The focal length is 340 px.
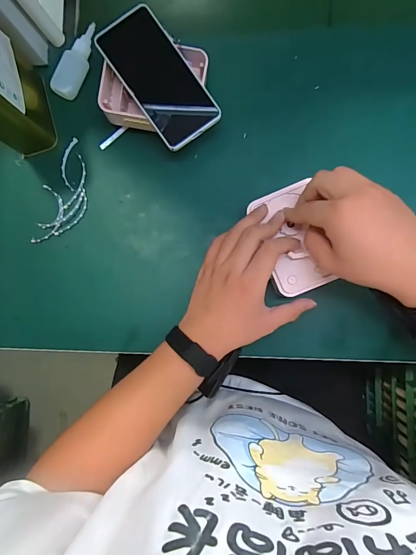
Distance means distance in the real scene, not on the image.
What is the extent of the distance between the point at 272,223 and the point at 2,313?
0.39 meters

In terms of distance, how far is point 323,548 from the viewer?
0.23 m

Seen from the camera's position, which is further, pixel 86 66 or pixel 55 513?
pixel 86 66

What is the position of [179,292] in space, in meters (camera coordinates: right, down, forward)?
(-0.040, 0.021, 0.472)

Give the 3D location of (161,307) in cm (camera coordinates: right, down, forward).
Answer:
(-6.5, 4.1, 47.3)

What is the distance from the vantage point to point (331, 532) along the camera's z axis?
24.3cm

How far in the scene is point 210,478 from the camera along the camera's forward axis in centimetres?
29.1

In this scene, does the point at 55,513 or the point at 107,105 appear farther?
the point at 107,105

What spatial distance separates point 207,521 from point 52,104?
1.738ft

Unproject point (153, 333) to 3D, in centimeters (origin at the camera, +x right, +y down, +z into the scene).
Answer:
(-7.5, 7.8, 47.1)

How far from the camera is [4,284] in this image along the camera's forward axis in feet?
1.54

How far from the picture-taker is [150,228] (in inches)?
18.32

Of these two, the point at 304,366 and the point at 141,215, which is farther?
the point at 304,366

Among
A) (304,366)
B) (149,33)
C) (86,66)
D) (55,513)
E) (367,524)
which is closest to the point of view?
(367,524)

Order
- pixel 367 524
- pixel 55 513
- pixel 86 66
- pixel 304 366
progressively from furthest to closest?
pixel 304 366, pixel 86 66, pixel 55 513, pixel 367 524

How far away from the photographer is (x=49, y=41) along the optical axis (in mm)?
470

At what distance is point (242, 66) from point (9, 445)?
125.7cm

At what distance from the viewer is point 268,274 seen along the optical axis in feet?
1.21

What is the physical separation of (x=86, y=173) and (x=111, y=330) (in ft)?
0.73

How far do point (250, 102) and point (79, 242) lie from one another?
0.32 meters

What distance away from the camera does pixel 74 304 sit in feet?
1.57

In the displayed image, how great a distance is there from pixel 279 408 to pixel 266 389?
80mm

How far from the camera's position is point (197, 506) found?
25.9 cm
